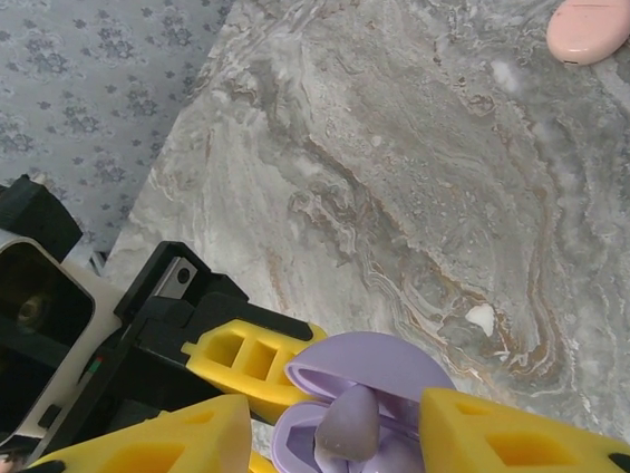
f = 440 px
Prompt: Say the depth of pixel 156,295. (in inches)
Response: Depth: 6 in.

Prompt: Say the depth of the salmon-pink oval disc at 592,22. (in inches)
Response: Depth: 11 in.

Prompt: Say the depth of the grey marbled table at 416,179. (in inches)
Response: Depth: 14 in.

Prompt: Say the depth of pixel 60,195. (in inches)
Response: Depth: 26 in.

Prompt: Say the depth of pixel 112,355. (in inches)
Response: Depth: 5 in.

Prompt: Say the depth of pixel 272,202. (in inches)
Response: Depth: 18 in.

